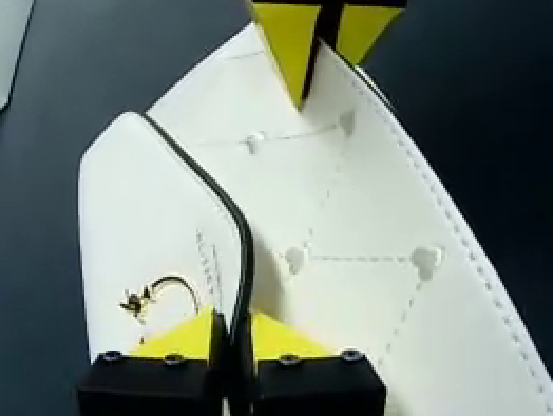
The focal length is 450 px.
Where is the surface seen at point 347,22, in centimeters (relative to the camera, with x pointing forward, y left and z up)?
(13.9, -2.5, 6.1)

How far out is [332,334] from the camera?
121 mm

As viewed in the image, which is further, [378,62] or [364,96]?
[378,62]

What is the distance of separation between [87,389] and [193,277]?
74 mm

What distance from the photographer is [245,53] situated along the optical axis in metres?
0.18

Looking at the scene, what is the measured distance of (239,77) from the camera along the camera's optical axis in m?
0.18

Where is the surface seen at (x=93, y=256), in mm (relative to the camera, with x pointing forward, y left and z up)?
(178, 77, -22)

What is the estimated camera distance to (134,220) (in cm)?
17.1

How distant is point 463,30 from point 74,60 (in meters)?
0.34

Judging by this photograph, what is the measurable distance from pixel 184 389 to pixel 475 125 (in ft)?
0.51

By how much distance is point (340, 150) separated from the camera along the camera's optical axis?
0.14 metres

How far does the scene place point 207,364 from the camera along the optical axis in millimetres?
89

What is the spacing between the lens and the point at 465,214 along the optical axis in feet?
0.53

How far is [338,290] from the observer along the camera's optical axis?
4.83 inches

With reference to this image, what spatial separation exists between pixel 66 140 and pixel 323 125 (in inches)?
9.82

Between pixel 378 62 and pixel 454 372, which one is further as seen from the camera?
pixel 378 62

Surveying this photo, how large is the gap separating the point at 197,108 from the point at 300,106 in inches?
2.05

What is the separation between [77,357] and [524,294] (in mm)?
214

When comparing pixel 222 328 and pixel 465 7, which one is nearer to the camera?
pixel 222 328

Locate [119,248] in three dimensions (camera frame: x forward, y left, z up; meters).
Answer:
(0.170, 0.062, -0.017)

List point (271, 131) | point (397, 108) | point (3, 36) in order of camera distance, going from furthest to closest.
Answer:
1. point (3, 36)
2. point (397, 108)
3. point (271, 131)

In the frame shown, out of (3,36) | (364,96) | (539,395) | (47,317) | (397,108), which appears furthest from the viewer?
(3,36)

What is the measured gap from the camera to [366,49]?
14.9 centimetres
